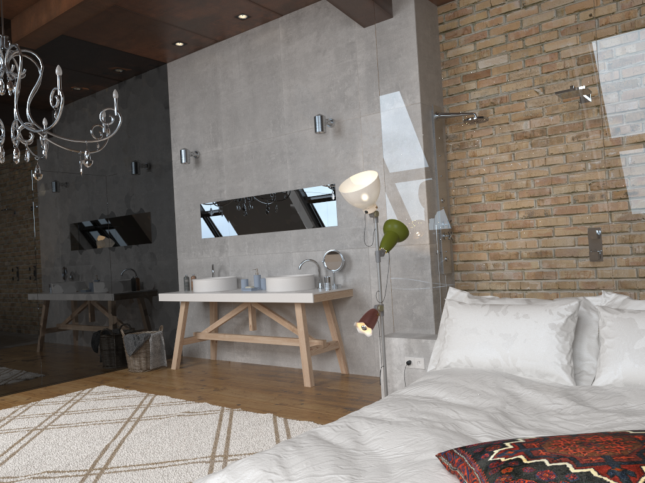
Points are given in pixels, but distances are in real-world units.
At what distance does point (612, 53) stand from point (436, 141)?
43.8 inches

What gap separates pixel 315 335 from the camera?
16.9 feet

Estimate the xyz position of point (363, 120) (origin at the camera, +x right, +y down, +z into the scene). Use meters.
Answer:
(0.35, -1.04, 4.79)

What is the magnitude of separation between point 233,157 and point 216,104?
0.63 metres

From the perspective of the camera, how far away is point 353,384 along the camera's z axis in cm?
453

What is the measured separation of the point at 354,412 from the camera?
246 centimetres

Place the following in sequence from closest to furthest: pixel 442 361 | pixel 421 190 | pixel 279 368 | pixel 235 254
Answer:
pixel 442 361 < pixel 421 190 < pixel 279 368 < pixel 235 254

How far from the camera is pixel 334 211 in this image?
4992 millimetres

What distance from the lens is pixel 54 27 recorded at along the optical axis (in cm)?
477

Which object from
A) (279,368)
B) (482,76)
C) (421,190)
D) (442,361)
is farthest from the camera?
(279,368)

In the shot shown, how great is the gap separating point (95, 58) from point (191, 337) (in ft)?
9.91

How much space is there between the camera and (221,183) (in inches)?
232

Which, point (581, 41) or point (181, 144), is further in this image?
point (181, 144)

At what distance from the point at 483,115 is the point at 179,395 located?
314cm

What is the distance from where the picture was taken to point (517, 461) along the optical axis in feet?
4.67

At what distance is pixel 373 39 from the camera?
4.71 meters

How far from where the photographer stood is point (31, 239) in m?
5.11

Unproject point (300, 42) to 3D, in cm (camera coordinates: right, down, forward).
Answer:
(-20, -186, 520)

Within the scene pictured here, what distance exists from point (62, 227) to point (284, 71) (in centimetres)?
259

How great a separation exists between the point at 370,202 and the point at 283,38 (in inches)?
104

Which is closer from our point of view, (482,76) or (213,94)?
(482,76)

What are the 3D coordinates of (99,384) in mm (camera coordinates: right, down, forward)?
(-2029, 1306, 5090)

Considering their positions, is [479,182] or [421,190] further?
[421,190]
